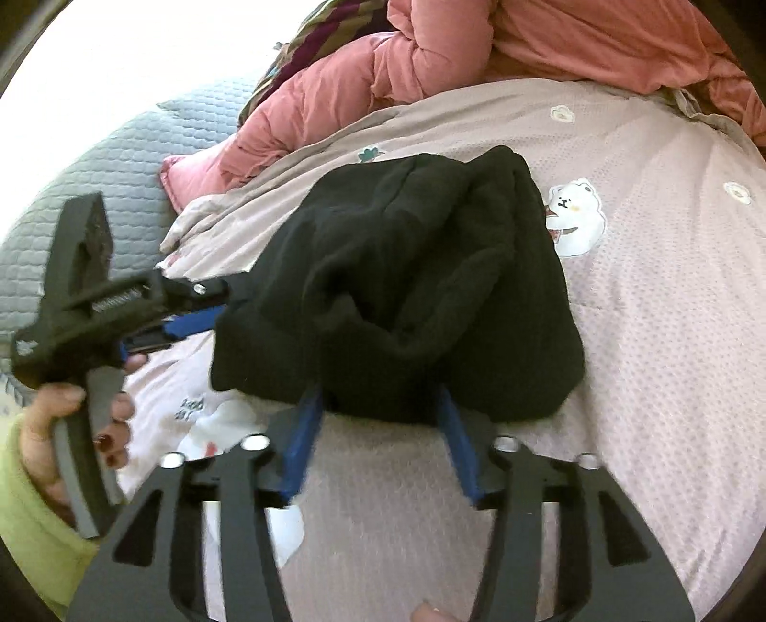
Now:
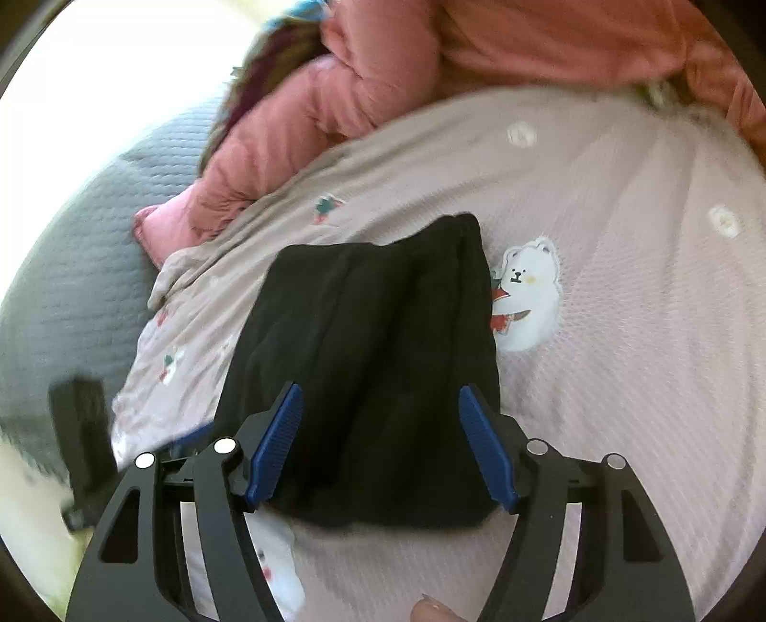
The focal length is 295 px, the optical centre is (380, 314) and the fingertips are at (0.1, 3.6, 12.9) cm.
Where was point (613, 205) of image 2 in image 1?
[643, 166]
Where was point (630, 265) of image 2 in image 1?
[662, 206]
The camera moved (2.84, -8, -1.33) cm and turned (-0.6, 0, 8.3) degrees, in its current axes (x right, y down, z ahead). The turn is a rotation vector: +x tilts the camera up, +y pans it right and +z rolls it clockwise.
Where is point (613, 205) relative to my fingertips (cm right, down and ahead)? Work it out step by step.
Same point in image 1: (643, 166)
Lens distortion: too large to triangulate
Estimated depth: about 16.6 cm
Right of the camera: about 18.4 cm
Down from the camera: about -8.7 cm
Offset = (right, down, depth) - fingertips = (18.4, -8.7, 16.6) - (0.1, 3.6, 12.9) = (18.3, -12.3, 3.7) cm
Is that point where the fingertips would close? no
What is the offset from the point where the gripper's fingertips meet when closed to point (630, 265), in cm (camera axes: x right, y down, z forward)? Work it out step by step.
Same point in image 1: (662, 206)
Lens distortion: too large to triangulate
Estimated depth: about 14.2 cm
Right of the camera: about 16.8 cm
Down from the camera: about -3.3 cm
Offset = (right, down, depth) - fingertips = (16.8, -3.3, 14.2) - (0.1, 3.6, 12.9) = (16.7, -6.9, 1.3) cm
Is that point where the fingertips would close? no
